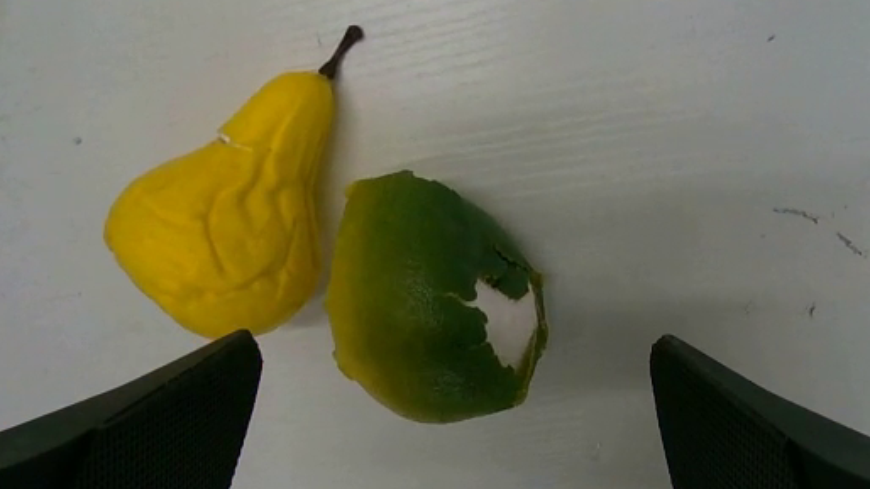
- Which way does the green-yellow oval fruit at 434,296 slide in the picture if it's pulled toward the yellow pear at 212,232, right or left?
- Left.
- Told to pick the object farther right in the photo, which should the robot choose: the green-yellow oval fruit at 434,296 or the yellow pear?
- The green-yellow oval fruit.
